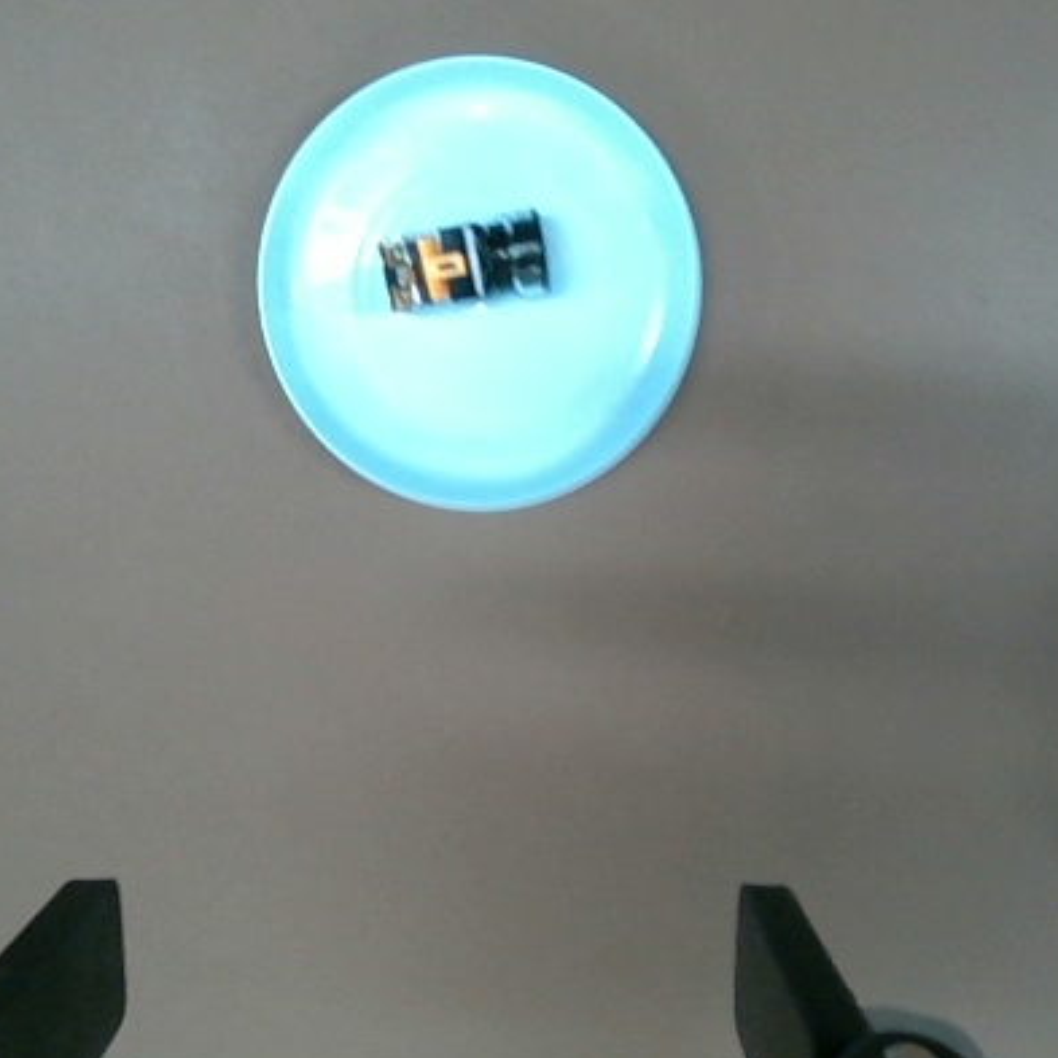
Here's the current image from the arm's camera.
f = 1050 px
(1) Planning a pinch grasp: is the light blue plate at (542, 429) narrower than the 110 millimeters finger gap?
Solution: Nope.
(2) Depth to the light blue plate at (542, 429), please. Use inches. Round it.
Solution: 18
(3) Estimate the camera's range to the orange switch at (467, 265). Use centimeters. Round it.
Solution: 42
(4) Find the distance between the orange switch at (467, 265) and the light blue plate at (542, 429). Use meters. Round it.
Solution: 0.08
